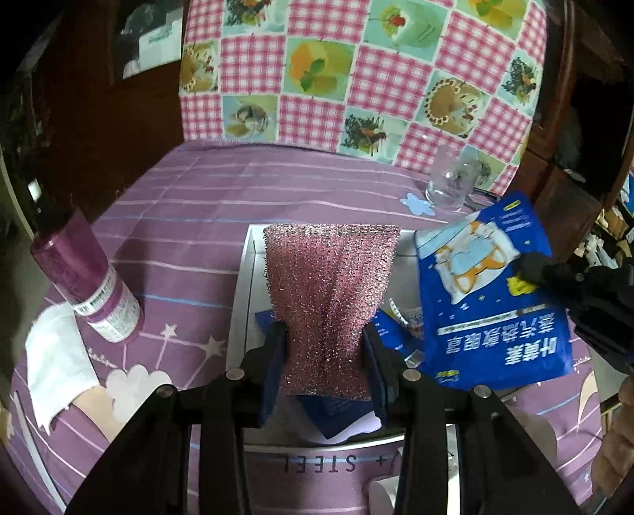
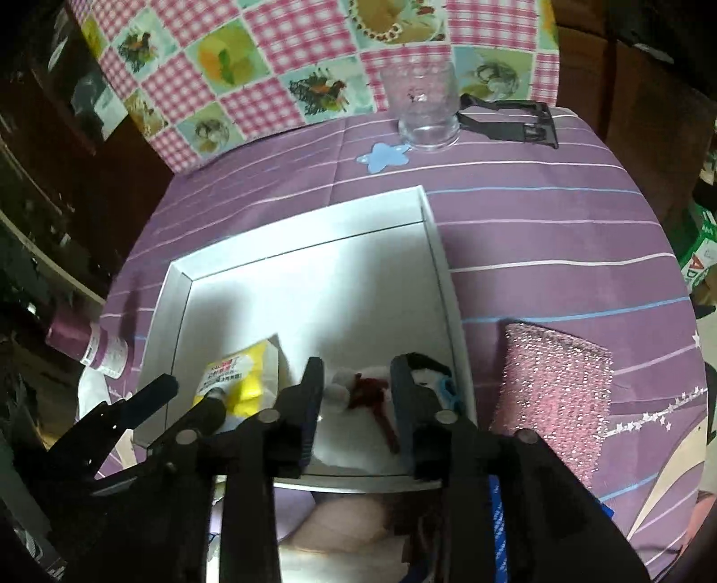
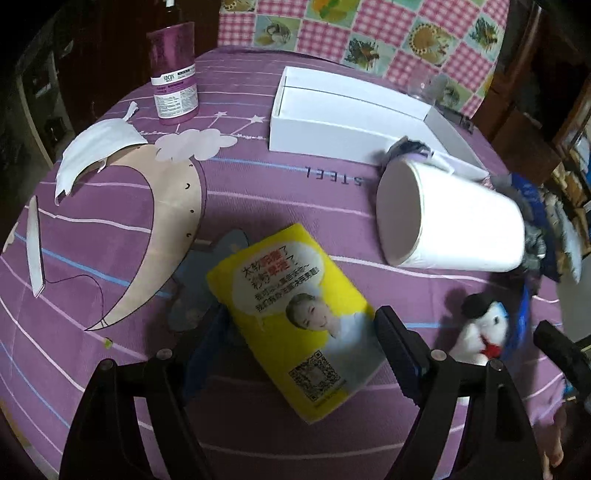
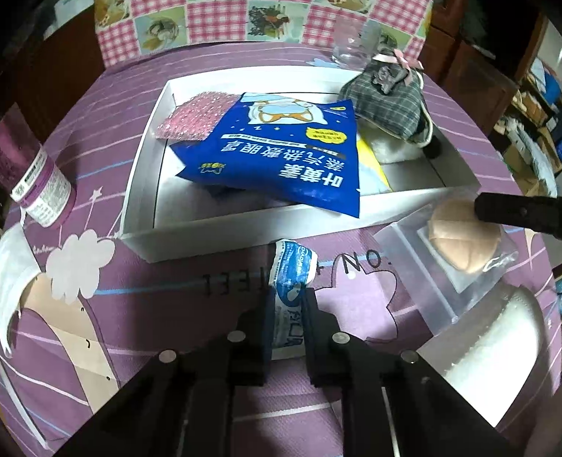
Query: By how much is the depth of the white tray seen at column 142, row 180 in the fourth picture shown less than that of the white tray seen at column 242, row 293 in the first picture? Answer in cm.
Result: 6.2 cm
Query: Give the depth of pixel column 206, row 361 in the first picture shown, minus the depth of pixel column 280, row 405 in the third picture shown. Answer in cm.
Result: 7.3 cm
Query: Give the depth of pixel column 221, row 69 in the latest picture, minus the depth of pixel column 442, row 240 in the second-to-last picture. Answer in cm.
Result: 16.6 cm
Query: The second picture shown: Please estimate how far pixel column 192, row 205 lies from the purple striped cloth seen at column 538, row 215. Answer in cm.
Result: 50.5 cm
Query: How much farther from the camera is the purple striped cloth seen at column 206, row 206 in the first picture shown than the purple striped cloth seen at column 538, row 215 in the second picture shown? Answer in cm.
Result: 12.6 cm
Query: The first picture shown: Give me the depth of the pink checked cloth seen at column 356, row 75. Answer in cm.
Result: 31.7 cm
